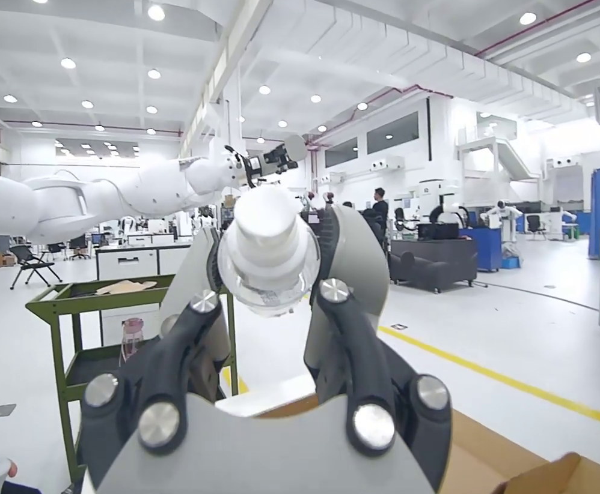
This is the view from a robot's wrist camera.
Give me the depth of the spot at pixel (x=47, y=253). No need to be exact. roughly 482 cm
Give me the depth of the spot at pixel (x=557, y=340). No need to be exact. roughly 216 cm
Give me the depth of the spot at pixel (x=6, y=20). No need to be exact. roughly 287 cm
